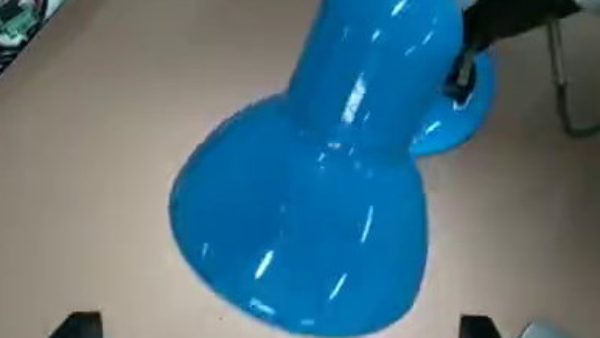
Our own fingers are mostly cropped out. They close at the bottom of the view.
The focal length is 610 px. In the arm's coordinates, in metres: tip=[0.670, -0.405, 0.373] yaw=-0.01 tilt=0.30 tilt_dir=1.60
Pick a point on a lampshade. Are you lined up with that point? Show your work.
Lampshade: pixel (322, 212)
Going straight down, the gripper lands at: (300, 296)
Offset right in the picture ≈ 0.008 m
Offset up in the picture ≈ 0.031 m
Picture right, in the arm's axes = (cos(yaw), sin(yaw)) = (cos(-0.01), sin(-0.01)) = (1.000, -0.010)
Picture up, in the arm's axes = (-sin(yaw), cos(yaw)) = (0.010, 1.000)
Move = offset right × picture right + offset up × picture up = 0.008 × (1.000, -0.010) + 0.031 × (0.010, 1.000) = (0.008, 0.031) m
Target = tip + move = (0.670, -0.405) + (0.008, 0.031) = (0.678, -0.374) m
Distance to move = √(0.008² + 0.031²) = 0.032 m
Lined up (within 0.02 m)? 0.032 ≥ 0.02, so no
